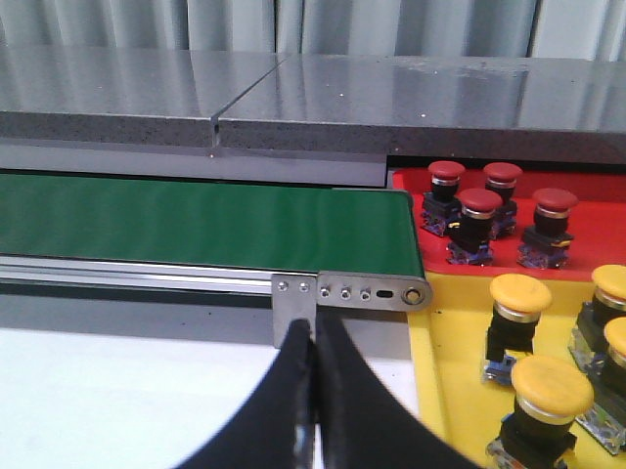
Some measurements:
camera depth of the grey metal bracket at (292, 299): 350 mm
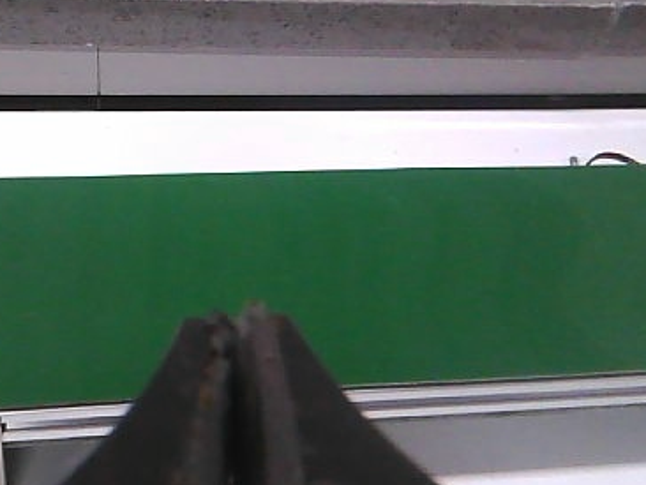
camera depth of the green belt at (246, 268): 424 mm
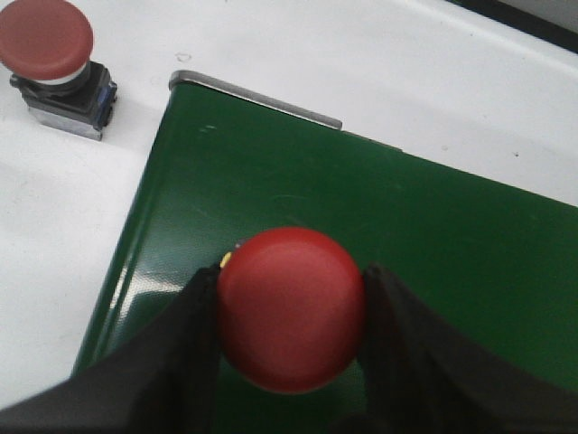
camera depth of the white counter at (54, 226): 237 mm
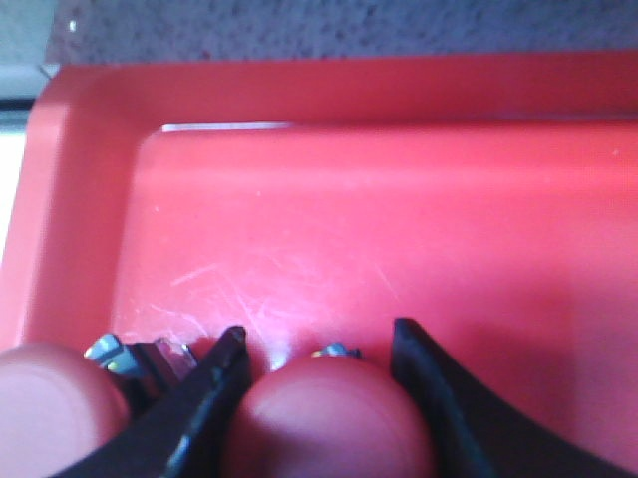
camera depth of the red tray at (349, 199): 169 mm
